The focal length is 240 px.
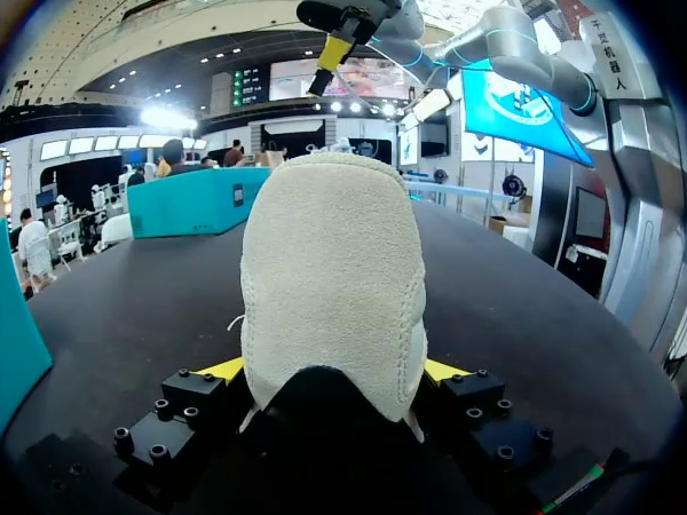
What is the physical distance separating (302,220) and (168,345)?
17.1 cm

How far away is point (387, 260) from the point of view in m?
0.065

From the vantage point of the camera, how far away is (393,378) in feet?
0.201

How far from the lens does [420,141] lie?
5.364m

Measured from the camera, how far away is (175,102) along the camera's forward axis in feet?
14.642

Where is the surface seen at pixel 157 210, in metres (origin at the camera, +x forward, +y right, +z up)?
(0.435, -0.431, 0.117)

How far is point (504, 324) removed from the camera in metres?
0.185

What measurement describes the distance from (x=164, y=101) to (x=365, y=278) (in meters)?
7.766

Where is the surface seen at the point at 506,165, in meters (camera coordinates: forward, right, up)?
(2.920, 2.519, 1.443)

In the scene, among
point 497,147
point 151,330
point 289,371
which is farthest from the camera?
point 497,147

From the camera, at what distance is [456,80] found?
3827mm

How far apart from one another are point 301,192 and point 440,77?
2.426ft

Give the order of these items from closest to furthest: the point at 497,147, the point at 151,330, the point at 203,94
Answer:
the point at 151,330 → the point at 497,147 → the point at 203,94

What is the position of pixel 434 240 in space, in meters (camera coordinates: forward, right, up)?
(0.436, 0.172, 0.032)

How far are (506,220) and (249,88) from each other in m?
6.506

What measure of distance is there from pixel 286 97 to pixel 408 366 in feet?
21.976

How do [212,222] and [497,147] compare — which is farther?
[497,147]

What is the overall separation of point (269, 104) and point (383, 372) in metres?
6.977

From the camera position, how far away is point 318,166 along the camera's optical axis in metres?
0.068

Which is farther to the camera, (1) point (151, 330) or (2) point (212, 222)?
(2) point (212, 222)

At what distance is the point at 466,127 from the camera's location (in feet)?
3.767

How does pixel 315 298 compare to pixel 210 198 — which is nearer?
pixel 315 298

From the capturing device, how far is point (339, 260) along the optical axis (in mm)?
64
